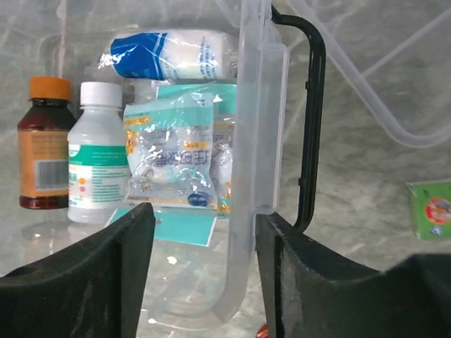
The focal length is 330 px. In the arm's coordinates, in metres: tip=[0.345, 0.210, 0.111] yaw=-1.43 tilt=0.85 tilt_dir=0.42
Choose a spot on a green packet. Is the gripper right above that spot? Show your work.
Green packet: at (445, 206)
Going straight down, the gripper lands at: (254, 183)
Gap right in the image ≈ 0.119 m
Gap up in the image ≈ -0.008 m
Image right, in the arm's axes = (cos(yaw), sin(yaw)) = (cos(-1.43), sin(-1.43)) = (0.140, -0.990)
Image up, in the arm's axes = (-sin(yaw), cos(yaw)) = (0.990, 0.140)
Move = gap right × image right + gap up × image up = 0.119 × (0.140, -0.990) + (-0.008) × (0.990, 0.140) = (0.009, -0.119) m
New position = tip + move = (0.345, 0.210) + (0.009, -0.119) = (0.354, 0.091) m
Distance to move = √(0.009² + (-0.119)²) = 0.119 m
Lined up (within 0.02 m)? 0.119 ≥ 0.02, so no
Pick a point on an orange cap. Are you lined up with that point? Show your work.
Orange cap: at (43, 86)
Going straight down, the gripper lands at: (254, 183)
Gap right in the image ≈ -0.149 m
Gap up in the image ≈ 0.071 m
Image right, in the arm's axes = (cos(yaw), sin(yaw)) = (cos(-1.43), sin(-1.43)) = (0.140, -0.990)
Image up, in the arm's axes = (-sin(yaw), cos(yaw)) = (0.990, 0.140)
Move = gap right × image right + gap up × image up = -0.149 × (0.140, -0.990) + 0.071 × (0.990, 0.140) = (0.049, 0.157) m
New position = tip + move = (0.345, 0.210) + (0.049, 0.157) = (0.394, 0.367) m
Distance to move = √(0.049² + 0.157²) = 0.164 m
Lined up (within 0.02 m)? 0.164 ≥ 0.02, so no
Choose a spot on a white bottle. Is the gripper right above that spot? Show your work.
White bottle: at (99, 172)
Going straight down, the gripper lands at: (254, 183)
Gap right in the image ≈ -0.098 m
Gap up in the image ≈ 0.009 m
Image right, in the arm's axes = (cos(yaw), sin(yaw)) = (cos(-1.43), sin(-1.43)) = (0.140, -0.990)
Image up, in the arm's axes = (-sin(yaw), cos(yaw)) = (0.990, 0.140)
Move = gap right × image right + gap up × image up = -0.098 × (0.140, -0.990) + 0.009 × (0.990, 0.140) = (-0.005, 0.098) m
New position = tip + move = (0.345, 0.210) + (-0.005, 0.098) = (0.340, 0.308) m
Distance to move = √((-0.005)² + 0.098²) = 0.098 m
Lined up (within 0.02 m)? 0.098 ≥ 0.02, so no
